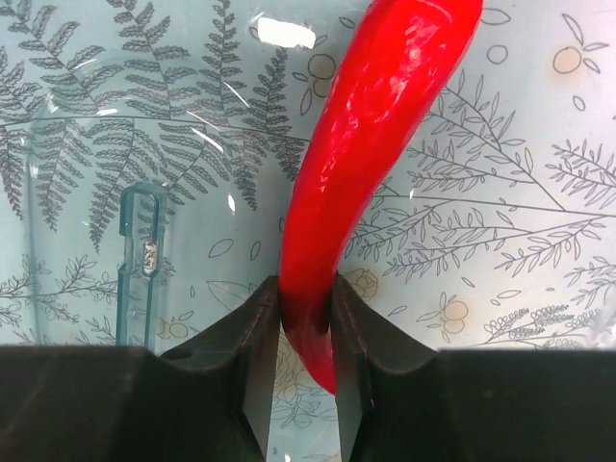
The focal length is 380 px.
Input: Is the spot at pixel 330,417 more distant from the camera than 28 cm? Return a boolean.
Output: false
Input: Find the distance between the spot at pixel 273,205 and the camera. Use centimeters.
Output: Estimated at 14.1 cm.
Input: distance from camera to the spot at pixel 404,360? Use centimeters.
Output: Depth: 7.1 cm.
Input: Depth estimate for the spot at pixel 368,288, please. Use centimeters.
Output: That's 15.3 cm.
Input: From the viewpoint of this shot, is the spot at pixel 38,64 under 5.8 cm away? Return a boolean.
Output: false
